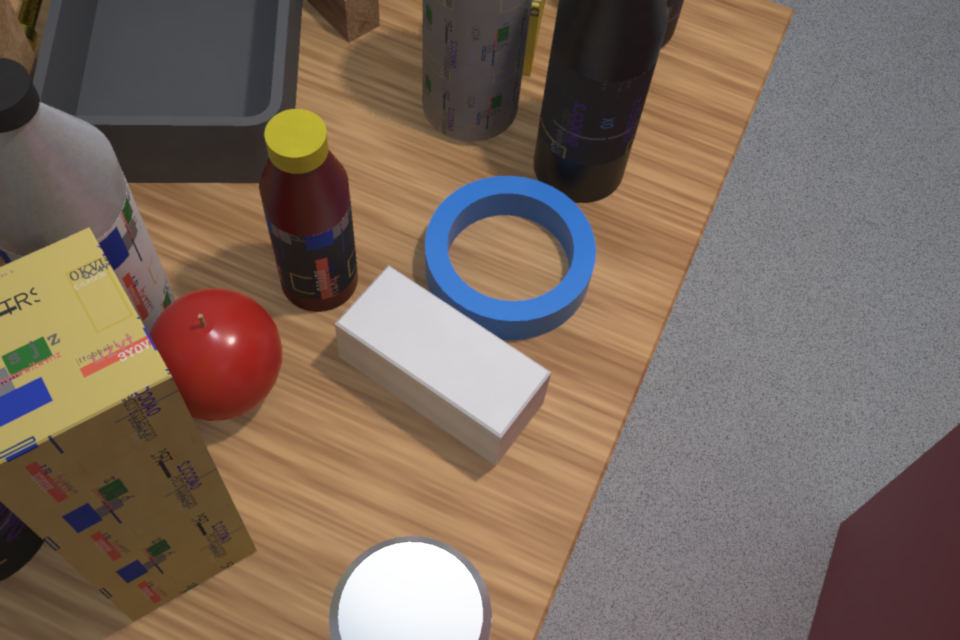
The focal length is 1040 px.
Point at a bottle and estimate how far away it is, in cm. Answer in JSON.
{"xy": [308, 213], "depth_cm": 53.0}
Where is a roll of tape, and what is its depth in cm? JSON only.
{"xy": [523, 205], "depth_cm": 64.6}
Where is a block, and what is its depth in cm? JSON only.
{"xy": [442, 364], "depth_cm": 55.7}
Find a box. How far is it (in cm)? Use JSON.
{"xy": [104, 435], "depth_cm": 36.3}
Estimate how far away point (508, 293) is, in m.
0.631
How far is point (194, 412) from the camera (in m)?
0.546
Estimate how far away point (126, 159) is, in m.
0.634
